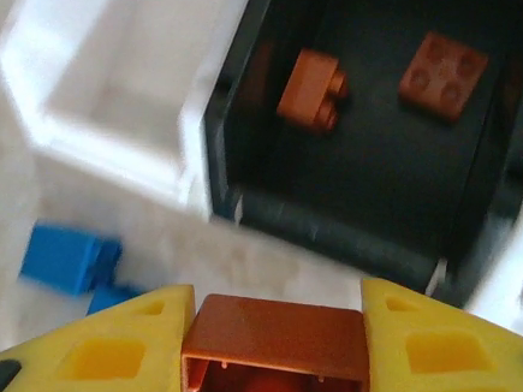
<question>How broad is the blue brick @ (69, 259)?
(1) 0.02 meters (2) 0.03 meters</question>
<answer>(2)</answer>
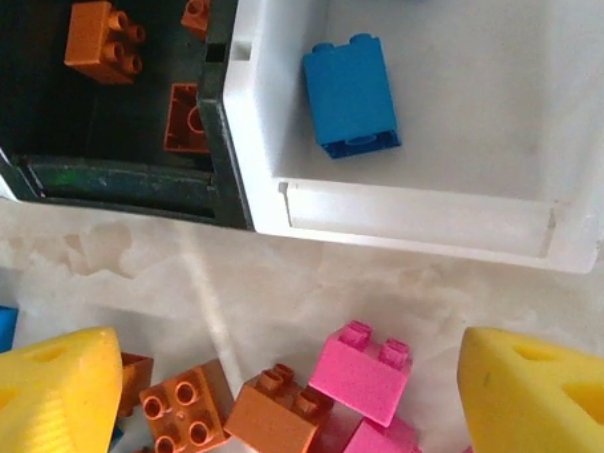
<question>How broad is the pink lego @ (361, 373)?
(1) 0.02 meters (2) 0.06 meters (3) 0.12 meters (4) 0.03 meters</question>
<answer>(4)</answer>
